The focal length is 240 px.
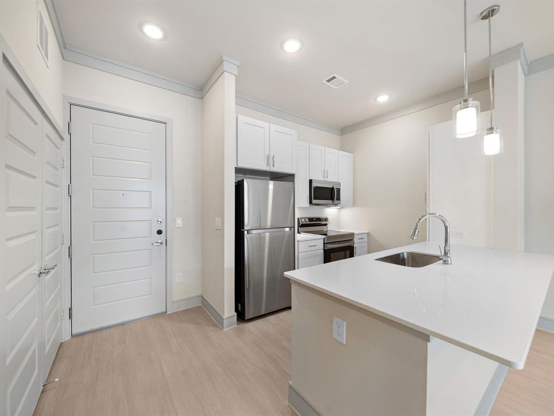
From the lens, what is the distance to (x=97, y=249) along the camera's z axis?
2.43m

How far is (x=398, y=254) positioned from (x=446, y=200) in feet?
4.14

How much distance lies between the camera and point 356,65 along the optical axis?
2.71m

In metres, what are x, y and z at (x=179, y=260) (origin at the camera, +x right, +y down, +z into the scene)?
(-1.23, 0.65, 2.94)

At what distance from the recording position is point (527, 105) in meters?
2.68

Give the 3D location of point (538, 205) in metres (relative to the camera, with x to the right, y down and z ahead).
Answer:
(2.79, -0.03, 2.61)

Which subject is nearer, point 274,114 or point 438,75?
point 438,75

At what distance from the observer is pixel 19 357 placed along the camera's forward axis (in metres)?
1.21

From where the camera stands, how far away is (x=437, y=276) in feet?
4.66

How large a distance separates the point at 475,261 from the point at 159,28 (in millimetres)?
3236

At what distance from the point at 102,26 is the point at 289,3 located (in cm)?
164

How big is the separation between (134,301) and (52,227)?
1207 millimetres

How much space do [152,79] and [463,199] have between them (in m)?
3.82

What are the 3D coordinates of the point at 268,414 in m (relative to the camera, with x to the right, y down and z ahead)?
(-0.06, 1.28, 1.47)

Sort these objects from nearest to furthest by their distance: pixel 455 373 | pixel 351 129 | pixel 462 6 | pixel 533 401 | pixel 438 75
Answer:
pixel 455 373 → pixel 533 401 → pixel 462 6 → pixel 438 75 → pixel 351 129

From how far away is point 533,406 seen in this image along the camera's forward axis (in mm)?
1573

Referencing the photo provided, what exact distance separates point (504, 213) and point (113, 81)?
438cm

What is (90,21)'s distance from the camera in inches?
78.3

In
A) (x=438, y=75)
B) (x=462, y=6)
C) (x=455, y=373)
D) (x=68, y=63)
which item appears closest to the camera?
(x=455, y=373)

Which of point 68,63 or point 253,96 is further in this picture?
point 253,96

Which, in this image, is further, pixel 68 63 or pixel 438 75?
pixel 438 75

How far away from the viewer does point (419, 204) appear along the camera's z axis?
3.68m

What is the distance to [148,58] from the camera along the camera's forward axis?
249cm
